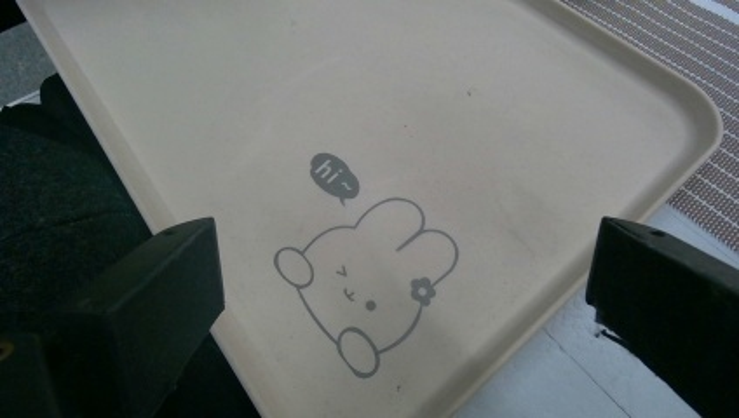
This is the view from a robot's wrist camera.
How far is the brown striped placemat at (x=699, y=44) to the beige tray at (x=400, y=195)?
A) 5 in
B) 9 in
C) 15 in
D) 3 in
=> B) 9 in
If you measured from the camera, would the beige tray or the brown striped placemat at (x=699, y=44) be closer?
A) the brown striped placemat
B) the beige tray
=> B) the beige tray
